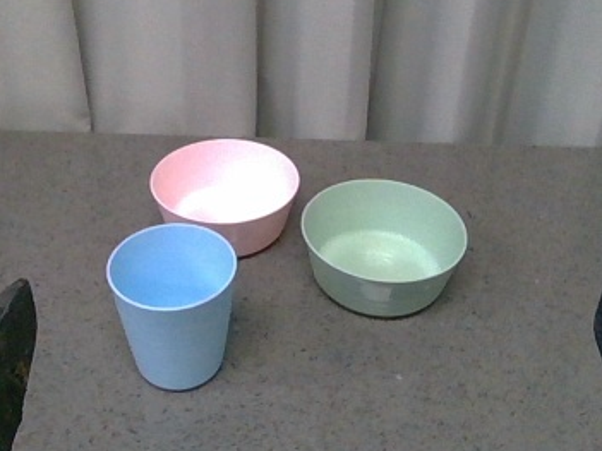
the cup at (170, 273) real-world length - 4 inches
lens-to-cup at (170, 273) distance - 18 inches
